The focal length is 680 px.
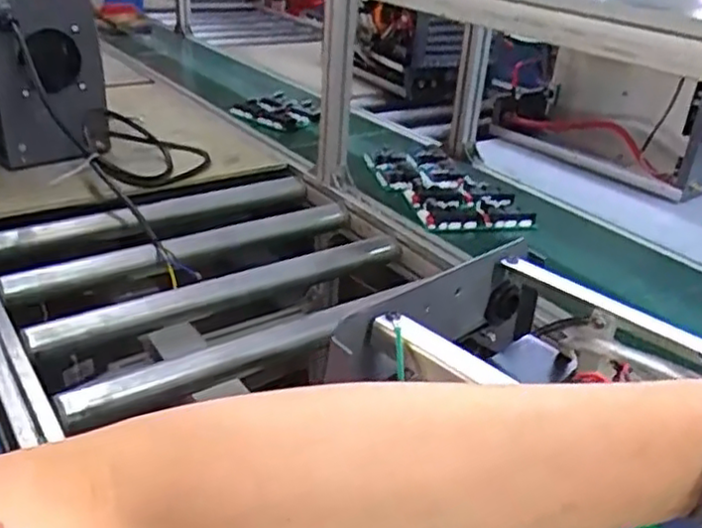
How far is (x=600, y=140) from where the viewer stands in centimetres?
160.1

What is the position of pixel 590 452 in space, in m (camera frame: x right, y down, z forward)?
(0.077, 0.061, 0.221)

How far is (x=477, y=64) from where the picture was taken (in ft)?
4.38

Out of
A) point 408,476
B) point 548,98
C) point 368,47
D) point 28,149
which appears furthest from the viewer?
point 368,47

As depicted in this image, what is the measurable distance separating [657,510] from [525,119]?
4.907ft

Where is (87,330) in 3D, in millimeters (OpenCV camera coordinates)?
(-340, 85, 884)

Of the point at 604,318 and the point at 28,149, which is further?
the point at 28,149

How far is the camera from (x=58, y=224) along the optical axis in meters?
1.14

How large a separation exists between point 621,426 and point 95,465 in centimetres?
16.8

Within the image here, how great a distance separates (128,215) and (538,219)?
71.6 cm

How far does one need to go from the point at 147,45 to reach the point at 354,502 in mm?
2275

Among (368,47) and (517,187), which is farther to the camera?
(368,47)

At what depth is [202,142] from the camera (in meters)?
1.47

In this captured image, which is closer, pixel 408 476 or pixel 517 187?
pixel 408 476

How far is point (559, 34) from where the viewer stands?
0.80m

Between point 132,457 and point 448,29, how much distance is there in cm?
174.1

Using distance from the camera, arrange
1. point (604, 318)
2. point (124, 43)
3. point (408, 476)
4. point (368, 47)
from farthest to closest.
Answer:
point (124, 43), point (368, 47), point (604, 318), point (408, 476)

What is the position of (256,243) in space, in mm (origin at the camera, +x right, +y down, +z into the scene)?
(-165, -35, 1192)

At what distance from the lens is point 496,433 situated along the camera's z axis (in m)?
0.22

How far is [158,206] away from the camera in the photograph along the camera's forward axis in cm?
123.9

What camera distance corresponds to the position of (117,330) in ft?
2.96

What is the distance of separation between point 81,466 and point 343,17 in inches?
42.02

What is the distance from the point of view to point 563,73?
5.407 feet
